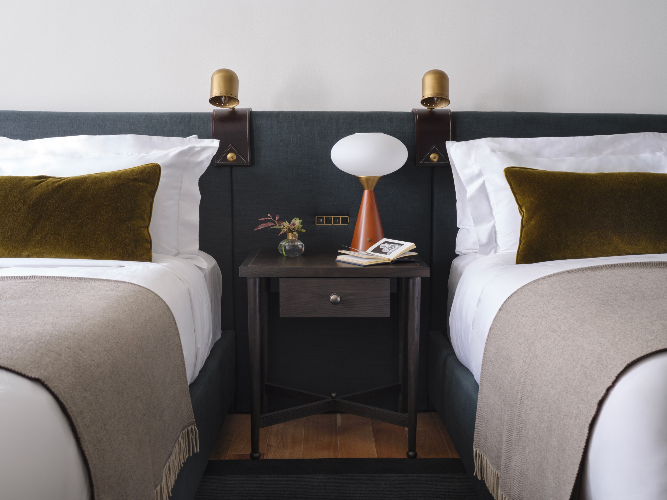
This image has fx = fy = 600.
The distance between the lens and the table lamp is 1.9 meters.
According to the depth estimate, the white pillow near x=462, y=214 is 2.1 meters from the camera.
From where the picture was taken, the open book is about 1.8 meters away.
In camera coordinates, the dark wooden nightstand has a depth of 1.8 meters.
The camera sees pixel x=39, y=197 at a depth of 1.7 meters.
